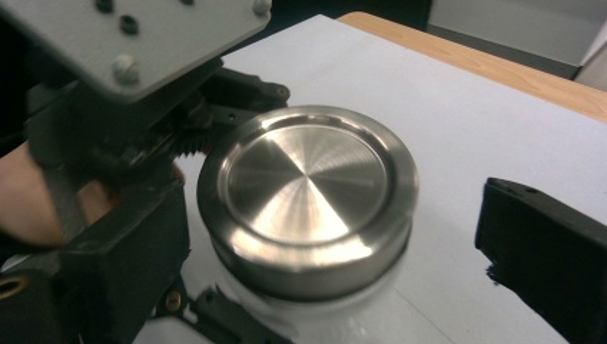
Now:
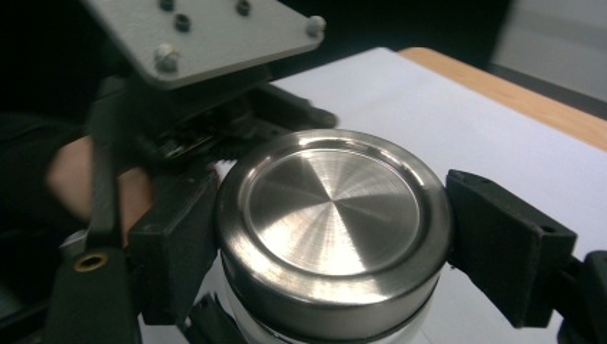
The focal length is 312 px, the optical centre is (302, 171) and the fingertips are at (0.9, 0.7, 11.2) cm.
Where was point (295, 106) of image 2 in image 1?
[247, 85]
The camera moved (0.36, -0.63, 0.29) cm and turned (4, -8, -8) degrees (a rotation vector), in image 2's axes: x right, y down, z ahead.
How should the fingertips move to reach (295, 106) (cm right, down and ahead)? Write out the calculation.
In image 1: (247, 85)
Lens distortion: small
With the camera's turn undone = (247, 85) rotated by (-4, 8, 8) degrees = (302, 105)
Shift in x = 302 - 295 = 7 px, too small to triangulate
Depth ≈ 16.4 cm
Right of the camera = (x - centre x) * depth / focal length = (295 - 302) * 16.4 / 312 = -0.4 cm
Down from the camera = (y - centre y) * depth / focal length = (106 - 171) * 16.4 / 312 = -3.4 cm
Offset = (right, down, depth) - fingertips = (-0.4, -3.4, 16.4) - (0.9, 0.7, 11.2) = (-1.3, -4.1, 5.2) cm
Between the fingers? no
